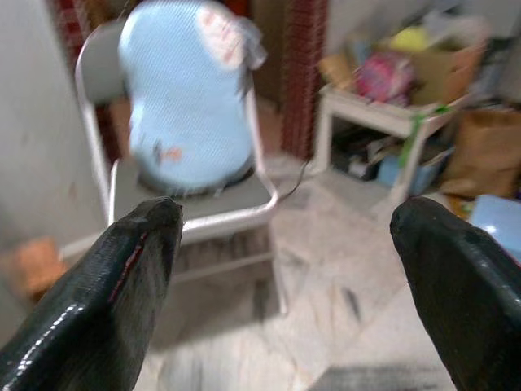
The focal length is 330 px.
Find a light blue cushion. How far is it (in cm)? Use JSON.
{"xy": [190, 138], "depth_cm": 79.4}
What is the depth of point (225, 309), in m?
1.037
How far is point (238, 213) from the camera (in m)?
0.766
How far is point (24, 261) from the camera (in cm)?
92.9
